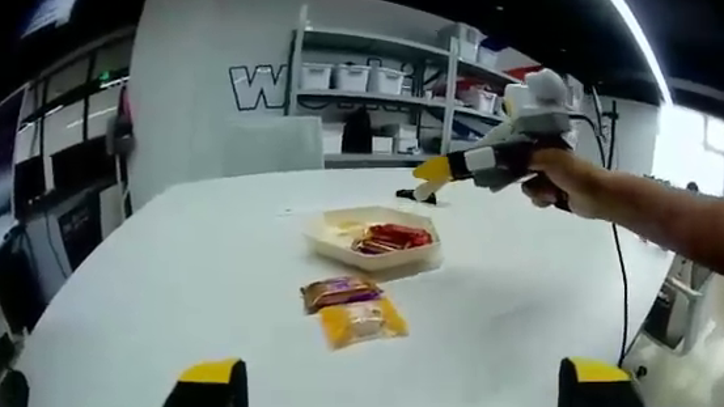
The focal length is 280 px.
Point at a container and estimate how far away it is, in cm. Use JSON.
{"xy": [350, 76], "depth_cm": 197.6}
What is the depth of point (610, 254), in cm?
50.1
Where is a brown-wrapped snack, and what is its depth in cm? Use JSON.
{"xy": [344, 289], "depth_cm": 29.1}
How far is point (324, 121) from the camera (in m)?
2.434
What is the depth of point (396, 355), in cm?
23.3
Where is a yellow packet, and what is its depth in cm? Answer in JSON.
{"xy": [356, 322], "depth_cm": 24.9}
